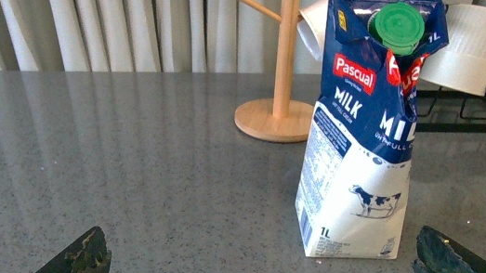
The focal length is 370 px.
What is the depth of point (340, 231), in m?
0.276
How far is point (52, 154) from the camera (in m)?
0.446
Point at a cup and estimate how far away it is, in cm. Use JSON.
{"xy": [479, 30], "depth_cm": 43.3}
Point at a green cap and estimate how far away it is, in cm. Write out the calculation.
Pixel: (399, 25)
Edge pixels: (379, 10), (417, 41)
Size in pixels = √((417 - 379)² + (41 - 10)²) = 49 px
True size ≈ 3.0 cm
Distance from the camera = focal length × true size / size in pixels = 370 × 3.0 / 49 = 22.7 cm
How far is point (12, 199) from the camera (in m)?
0.366
